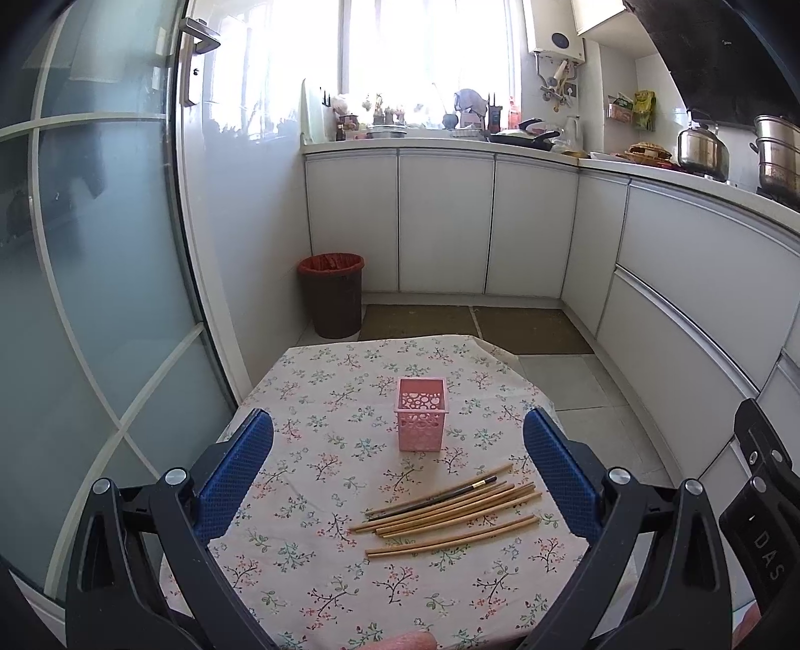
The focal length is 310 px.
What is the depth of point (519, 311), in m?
1.443
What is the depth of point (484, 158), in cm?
110.5
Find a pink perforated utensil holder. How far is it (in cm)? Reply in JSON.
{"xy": [418, 411], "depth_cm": 42.1}
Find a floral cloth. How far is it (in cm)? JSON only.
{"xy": [287, 554], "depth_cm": 30.6}
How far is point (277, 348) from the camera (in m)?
1.039
